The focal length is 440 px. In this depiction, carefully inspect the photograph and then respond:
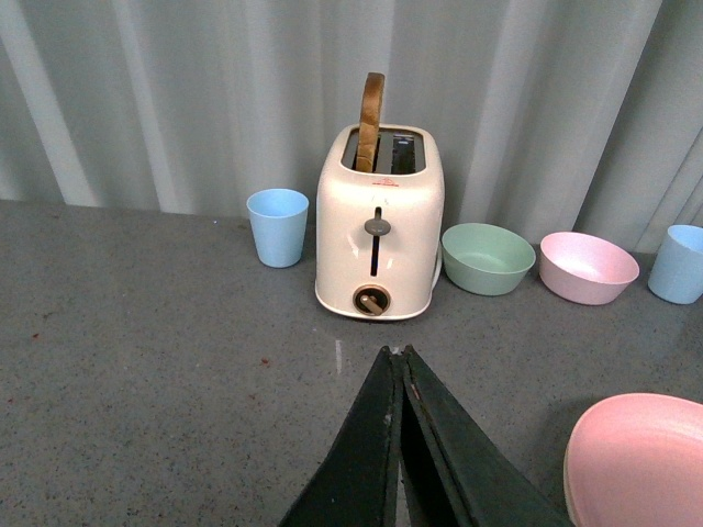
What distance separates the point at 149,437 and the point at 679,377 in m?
0.527

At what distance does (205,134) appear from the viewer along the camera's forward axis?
64.5cm

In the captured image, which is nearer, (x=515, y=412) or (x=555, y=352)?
(x=515, y=412)

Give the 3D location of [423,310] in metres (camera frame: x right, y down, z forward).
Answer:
(0.082, 0.045, 0.496)

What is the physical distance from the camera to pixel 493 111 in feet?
1.864

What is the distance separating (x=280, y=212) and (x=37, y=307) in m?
0.313

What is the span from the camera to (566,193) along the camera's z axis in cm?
61.5

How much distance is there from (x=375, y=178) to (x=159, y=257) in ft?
1.146

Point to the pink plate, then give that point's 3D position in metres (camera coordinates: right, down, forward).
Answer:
(637, 460), at (0.241, 0.160, 0.365)

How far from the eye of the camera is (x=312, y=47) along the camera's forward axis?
1.842 feet

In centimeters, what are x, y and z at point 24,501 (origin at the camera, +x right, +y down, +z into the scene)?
(-24.3, 17.2, 32.4)

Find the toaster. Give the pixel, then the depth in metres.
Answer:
[378,236], 0.423 metres

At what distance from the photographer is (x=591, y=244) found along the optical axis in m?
0.611

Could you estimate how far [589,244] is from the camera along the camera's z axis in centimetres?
61.2

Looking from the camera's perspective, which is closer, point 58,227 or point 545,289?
point 545,289

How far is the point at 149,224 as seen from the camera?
0.688 m

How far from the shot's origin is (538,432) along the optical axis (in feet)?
1.297

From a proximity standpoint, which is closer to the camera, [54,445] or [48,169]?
[54,445]

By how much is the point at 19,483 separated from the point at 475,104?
24.17 inches
